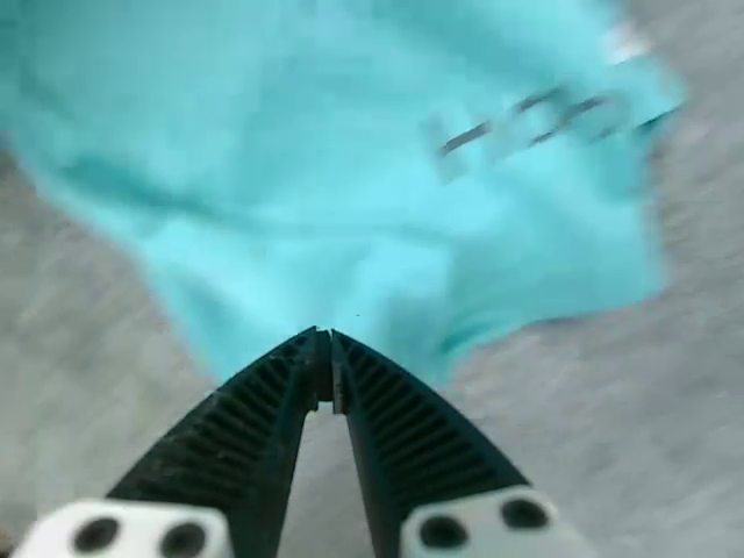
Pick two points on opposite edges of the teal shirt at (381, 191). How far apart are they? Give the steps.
Physical size ≈ 19.6 cm
Edge pixels: (40, 191), (643, 191)
Size in the image = 643 - 40 = 603 px
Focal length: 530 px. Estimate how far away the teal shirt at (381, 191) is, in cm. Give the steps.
Depth = focal length * physical size / size in the image = 530 * 19.6 / 603 = 17.2 cm
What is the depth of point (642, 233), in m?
0.181
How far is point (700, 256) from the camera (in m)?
0.186
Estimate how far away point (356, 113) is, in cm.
16.3
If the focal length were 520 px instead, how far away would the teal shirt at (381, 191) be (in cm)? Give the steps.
Depth = focal length * physical size / size in the image = 520 * 19.6 / 603 = 16.9 cm
